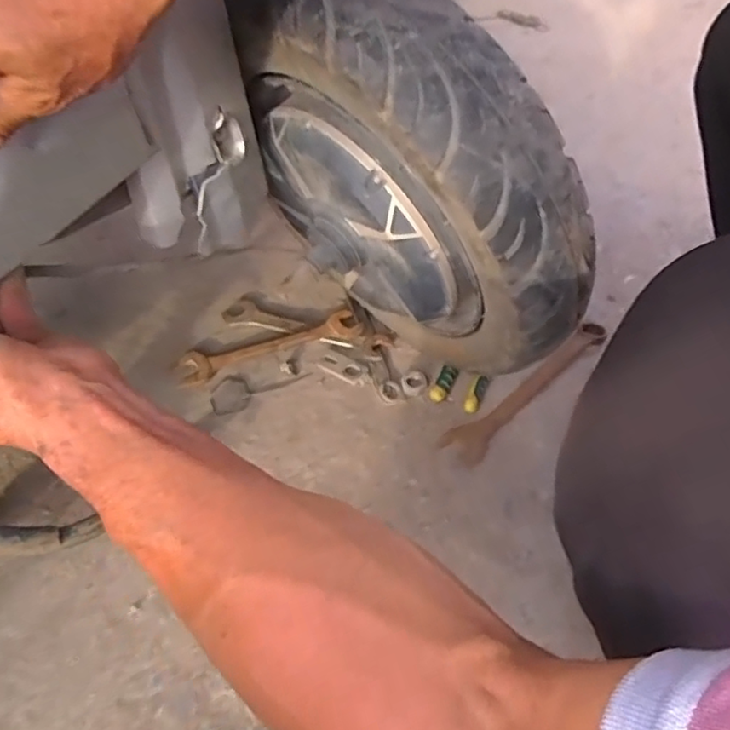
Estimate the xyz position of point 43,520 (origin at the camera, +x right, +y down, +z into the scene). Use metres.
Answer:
(-0.283, 0.137, 0.530)

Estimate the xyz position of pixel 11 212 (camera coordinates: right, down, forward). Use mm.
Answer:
(-179, -77, 306)

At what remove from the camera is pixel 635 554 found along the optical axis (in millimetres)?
174

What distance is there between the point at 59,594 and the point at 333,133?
41.3 centimetres

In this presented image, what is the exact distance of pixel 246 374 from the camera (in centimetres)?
63.1

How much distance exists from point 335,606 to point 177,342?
1.668 ft

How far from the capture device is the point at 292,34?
1.181ft

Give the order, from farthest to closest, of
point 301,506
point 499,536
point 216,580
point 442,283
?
point 499,536 → point 442,283 → point 301,506 → point 216,580

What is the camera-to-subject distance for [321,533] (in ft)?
0.808

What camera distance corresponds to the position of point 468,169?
347mm

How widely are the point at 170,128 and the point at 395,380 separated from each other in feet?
1.081

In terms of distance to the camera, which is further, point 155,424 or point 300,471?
point 300,471

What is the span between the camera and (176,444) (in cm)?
28.4

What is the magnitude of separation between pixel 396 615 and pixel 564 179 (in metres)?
0.274

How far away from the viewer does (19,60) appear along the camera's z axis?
24.7 cm

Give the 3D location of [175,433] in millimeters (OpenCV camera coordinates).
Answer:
(-92, 33, 291)

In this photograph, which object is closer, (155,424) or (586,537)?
(586,537)

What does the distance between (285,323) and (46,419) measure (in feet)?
1.291

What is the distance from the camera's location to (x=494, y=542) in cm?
52.1

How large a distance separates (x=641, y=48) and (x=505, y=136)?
1.242m

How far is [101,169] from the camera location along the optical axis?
34.3cm

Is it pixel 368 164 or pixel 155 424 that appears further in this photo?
pixel 368 164

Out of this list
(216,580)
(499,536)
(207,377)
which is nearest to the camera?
(216,580)
